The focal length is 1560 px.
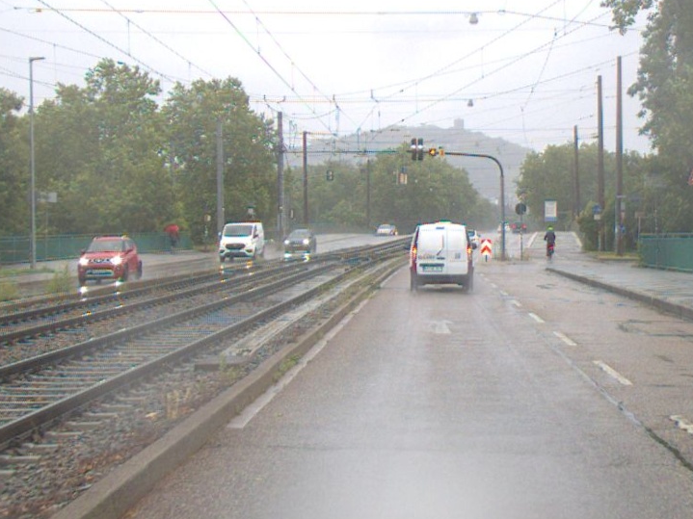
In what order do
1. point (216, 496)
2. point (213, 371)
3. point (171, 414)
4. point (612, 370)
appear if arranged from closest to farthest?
point (216, 496)
point (171, 414)
point (213, 371)
point (612, 370)

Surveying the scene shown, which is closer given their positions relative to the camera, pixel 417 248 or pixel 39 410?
pixel 39 410

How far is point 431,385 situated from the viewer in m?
16.0

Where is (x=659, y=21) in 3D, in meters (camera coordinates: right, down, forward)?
(13.88, -10.07, 68.12)

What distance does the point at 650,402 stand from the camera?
47.2 feet

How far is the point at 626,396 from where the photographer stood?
14.9m

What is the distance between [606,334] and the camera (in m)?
24.2

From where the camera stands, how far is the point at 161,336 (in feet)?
81.6

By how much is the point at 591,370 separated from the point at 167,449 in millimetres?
8702

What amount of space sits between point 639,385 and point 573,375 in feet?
4.06

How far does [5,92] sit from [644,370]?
6129 cm

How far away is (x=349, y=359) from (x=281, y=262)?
51.7 m

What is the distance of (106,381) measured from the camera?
56.6ft

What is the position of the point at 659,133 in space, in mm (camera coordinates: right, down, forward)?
(11866, -4562, 58197)

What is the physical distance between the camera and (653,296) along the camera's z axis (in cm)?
3472

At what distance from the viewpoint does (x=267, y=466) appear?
1034 cm

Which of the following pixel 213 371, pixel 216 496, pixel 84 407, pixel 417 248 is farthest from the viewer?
pixel 417 248

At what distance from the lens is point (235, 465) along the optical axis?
1044 centimetres

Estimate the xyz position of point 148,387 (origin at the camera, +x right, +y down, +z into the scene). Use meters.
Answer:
(-2.03, 1.26, 16.31)

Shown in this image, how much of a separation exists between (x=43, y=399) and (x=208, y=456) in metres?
5.21

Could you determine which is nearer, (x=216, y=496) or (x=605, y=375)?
(x=216, y=496)

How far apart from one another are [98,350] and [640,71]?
1795 inches

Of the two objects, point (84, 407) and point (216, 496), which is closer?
point (216, 496)
